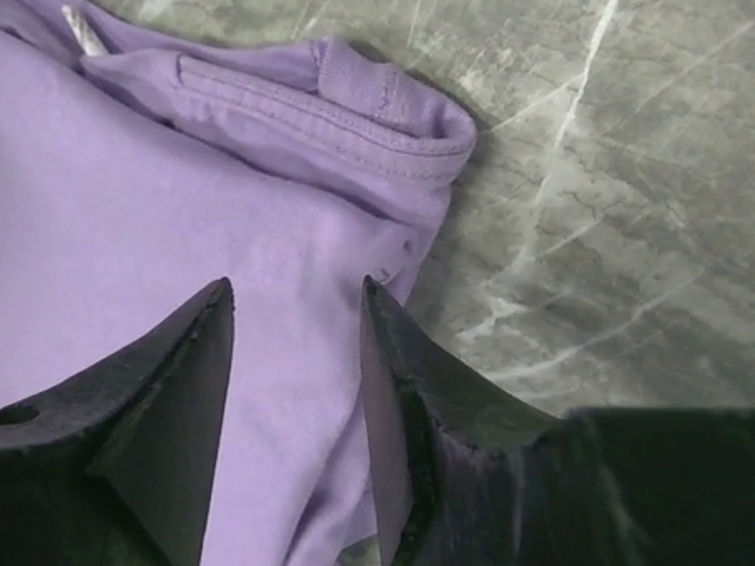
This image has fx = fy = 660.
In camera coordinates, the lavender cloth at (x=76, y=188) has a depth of 9.0 inches.
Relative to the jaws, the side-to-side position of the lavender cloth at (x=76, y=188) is 3.1 inches to the left.
